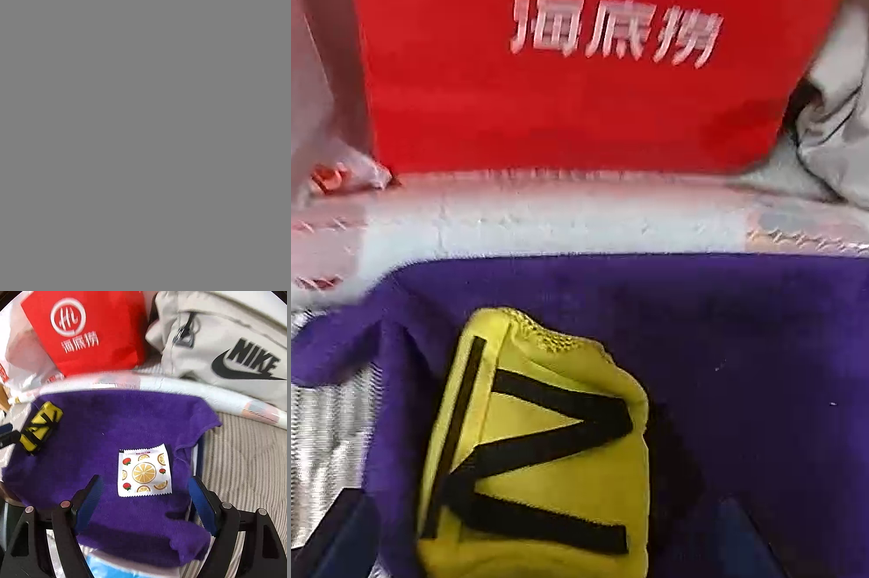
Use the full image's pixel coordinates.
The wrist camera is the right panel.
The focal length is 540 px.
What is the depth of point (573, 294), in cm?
20.7
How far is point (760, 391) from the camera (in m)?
0.224
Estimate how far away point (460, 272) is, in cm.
19.4
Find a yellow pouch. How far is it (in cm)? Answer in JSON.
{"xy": [537, 479], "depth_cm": 16.4}
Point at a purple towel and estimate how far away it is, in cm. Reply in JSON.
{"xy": [804, 379], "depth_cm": 23.1}
